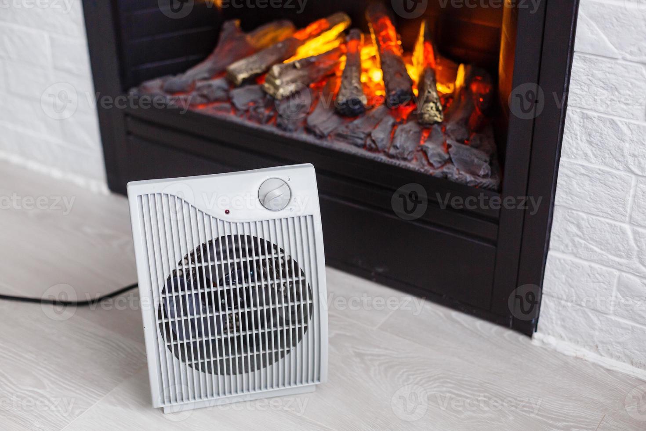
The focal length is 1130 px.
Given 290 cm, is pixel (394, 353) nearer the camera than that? Yes.
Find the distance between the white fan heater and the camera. The camera sees the white fan heater at a depth of 124 cm.
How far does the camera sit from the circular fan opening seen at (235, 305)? The range from the camera to the circular fan opening seen at (235, 305) is 127 cm.
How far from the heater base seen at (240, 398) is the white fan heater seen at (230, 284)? The real-world distance between the white fan heater seen at (230, 284) and the heater base seen at (240, 398) is approximately 17 cm.
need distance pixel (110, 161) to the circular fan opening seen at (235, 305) Measured point to point, pixel (110, 161) and the circular fan opening seen at (235, 305) are 59 cm apart.
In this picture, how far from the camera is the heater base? The heater base sits 133 cm from the camera.
